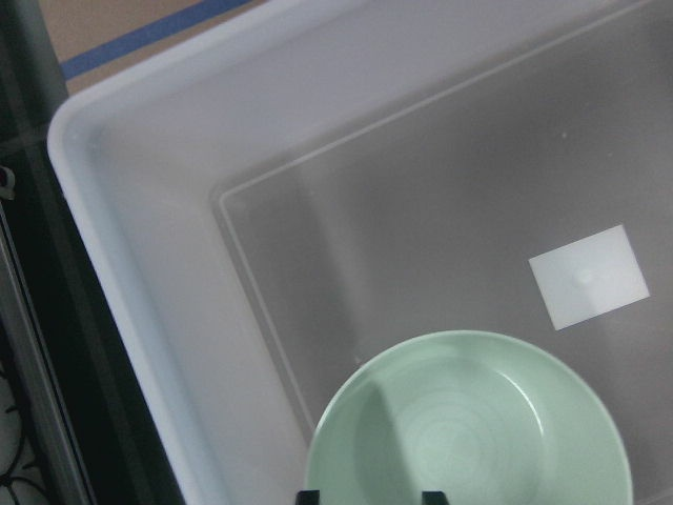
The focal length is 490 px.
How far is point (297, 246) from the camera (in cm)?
23.5
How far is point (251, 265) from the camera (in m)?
0.236
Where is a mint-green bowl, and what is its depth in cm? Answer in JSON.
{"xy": [475, 416], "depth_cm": 22.1}
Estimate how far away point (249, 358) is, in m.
0.233
